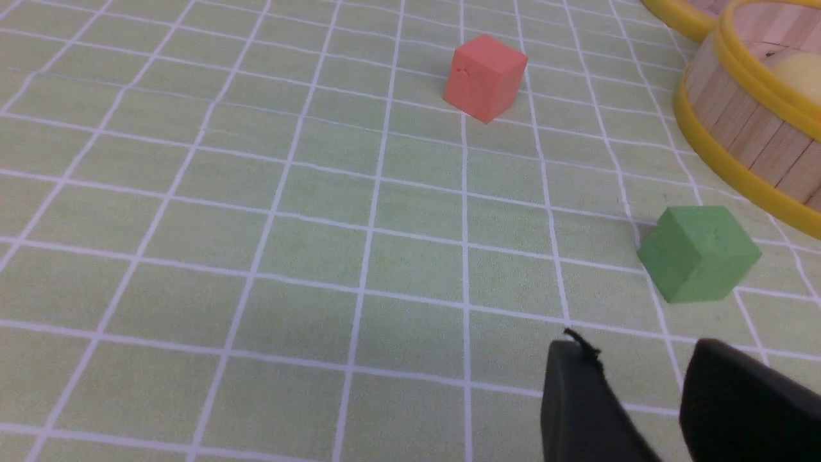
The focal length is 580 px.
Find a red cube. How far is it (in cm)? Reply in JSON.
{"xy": [484, 77], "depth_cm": 34.7}
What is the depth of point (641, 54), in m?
0.48
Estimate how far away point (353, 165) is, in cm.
30.9
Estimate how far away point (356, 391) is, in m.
0.22
